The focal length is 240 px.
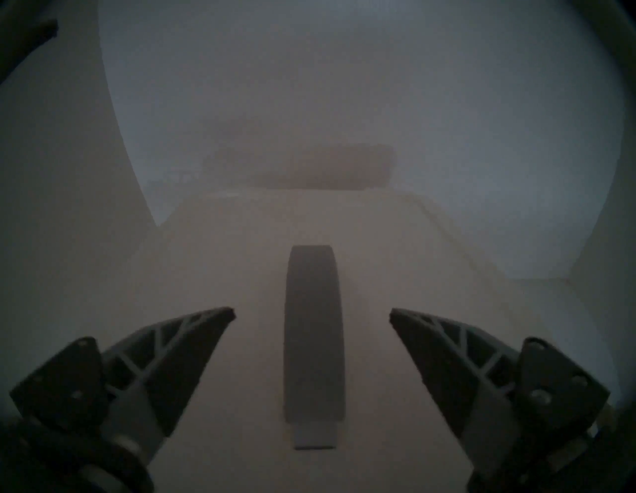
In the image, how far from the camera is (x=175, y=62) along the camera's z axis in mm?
316

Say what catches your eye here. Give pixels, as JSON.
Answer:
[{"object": "grey strip handle", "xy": [313, 331]}]

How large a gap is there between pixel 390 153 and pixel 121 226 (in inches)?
19.65

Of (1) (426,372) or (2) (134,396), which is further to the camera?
(1) (426,372)

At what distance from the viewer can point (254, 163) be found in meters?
0.407

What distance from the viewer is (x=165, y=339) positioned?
76 millimetres

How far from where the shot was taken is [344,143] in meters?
0.371

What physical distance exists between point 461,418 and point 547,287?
623 millimetres

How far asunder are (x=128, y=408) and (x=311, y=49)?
0.395m

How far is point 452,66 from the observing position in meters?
0.286

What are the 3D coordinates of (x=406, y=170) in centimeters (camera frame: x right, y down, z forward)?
(15.0, -11.9, 38.5)

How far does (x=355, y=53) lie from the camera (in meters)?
0.295

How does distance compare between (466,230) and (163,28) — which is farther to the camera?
(466,230)

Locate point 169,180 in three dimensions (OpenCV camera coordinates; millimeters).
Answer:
(-279, -122, 441)

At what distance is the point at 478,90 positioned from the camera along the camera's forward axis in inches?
11.73

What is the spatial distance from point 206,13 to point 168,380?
43.3 cm

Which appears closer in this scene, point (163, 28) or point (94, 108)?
point (163, 28)

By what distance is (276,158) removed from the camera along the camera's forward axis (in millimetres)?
397
